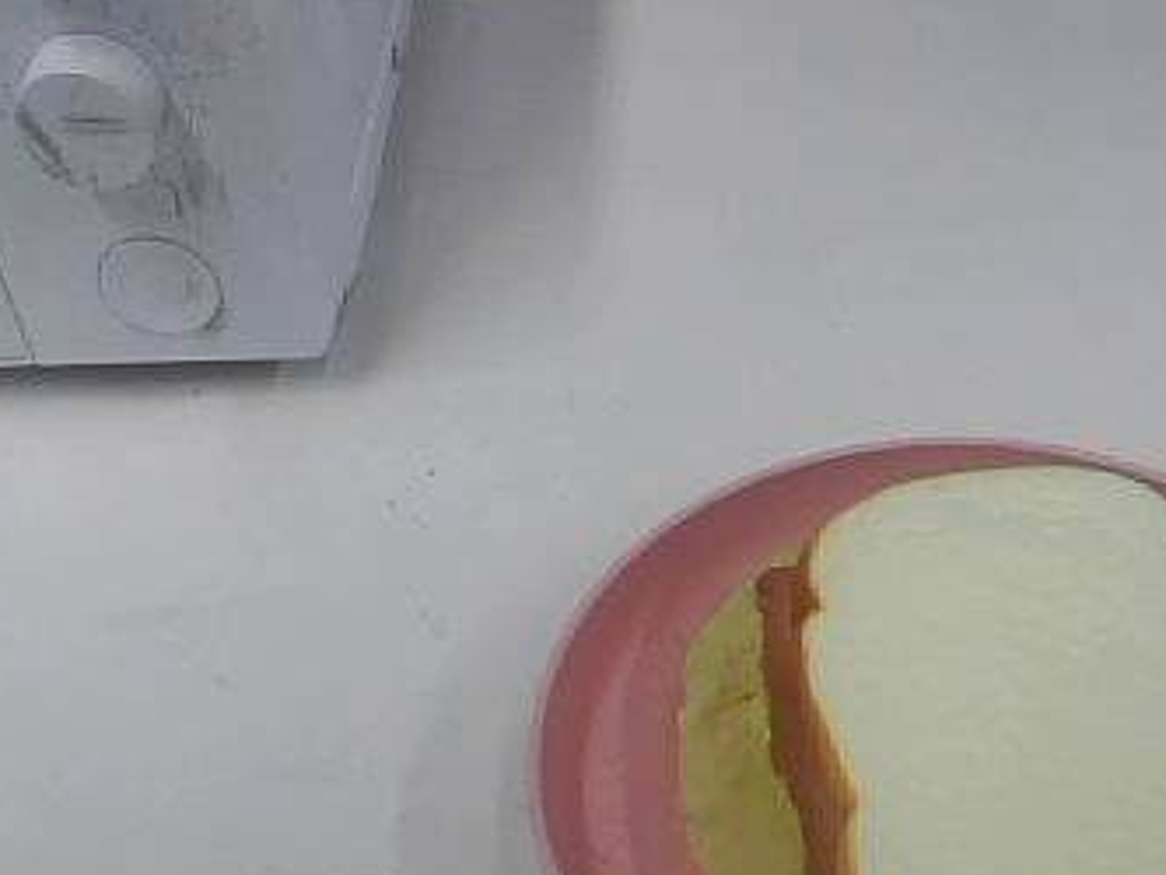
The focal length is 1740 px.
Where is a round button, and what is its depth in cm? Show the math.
Position in the image: (159, 285)
Opposite edges: (99, 287), (218, 287)
Apparent size = 218 - 99 = 119 px
Real size: about 3.5 cm
Depth = focal length * real size / apparent size = 1740 * 3.5 / 119 = 51.2 cm
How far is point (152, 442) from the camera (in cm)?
53.6
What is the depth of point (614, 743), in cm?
43.5
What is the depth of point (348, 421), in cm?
53.5
